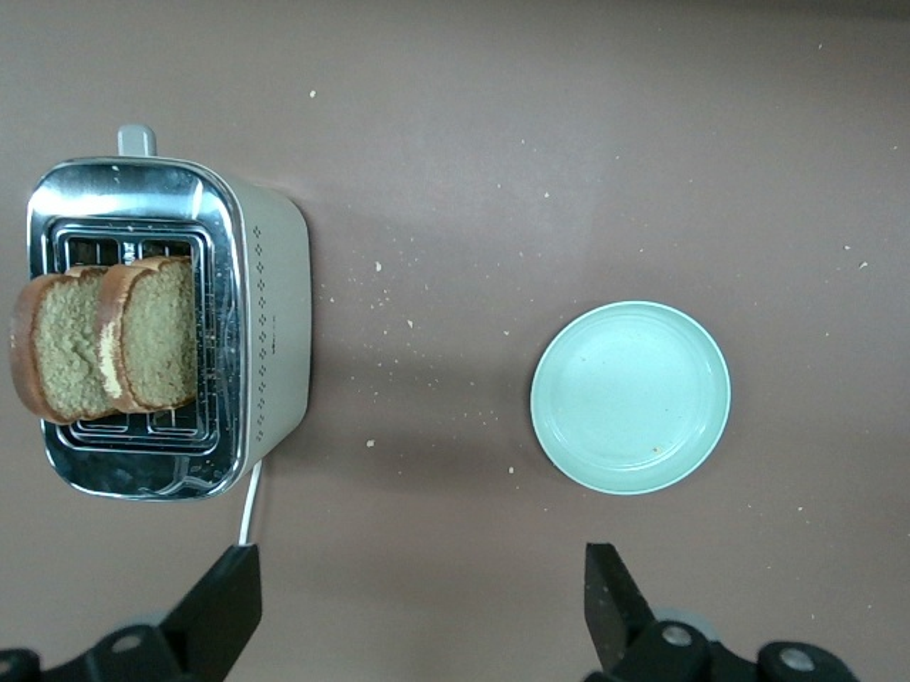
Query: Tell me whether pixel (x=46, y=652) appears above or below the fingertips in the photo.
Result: In the photo, pixel (x=46, y=652) is below the fingertips.
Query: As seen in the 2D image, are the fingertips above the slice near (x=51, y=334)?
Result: No.
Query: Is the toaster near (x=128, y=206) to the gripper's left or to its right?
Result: Hmm, left.
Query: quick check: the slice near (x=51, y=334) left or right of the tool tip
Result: Left for the slice near (x=51, y=334).
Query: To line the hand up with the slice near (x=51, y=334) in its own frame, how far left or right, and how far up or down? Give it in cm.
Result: To line the gripper up with the slice near (x=51, y=334) in its own frame, it should move 25.2 centimetres left and 5.4 centimetres up.
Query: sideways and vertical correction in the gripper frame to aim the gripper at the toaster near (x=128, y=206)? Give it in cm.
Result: It's 21.6 centimetres left and 13.9 centimetres up in the gripper's frame.
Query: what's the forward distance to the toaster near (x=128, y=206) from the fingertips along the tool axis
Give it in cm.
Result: 22.1 centimetres forward.
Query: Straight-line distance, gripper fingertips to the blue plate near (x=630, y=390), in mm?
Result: 444 millimetres from the fingertips.
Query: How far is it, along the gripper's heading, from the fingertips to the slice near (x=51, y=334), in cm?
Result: 19.2 centimetres in the pointing direction.
